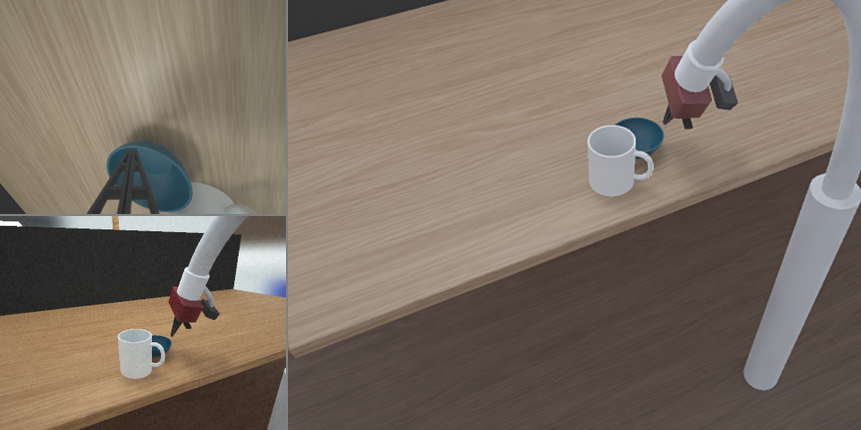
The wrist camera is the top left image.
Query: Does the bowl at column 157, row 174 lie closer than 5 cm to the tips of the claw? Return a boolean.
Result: False
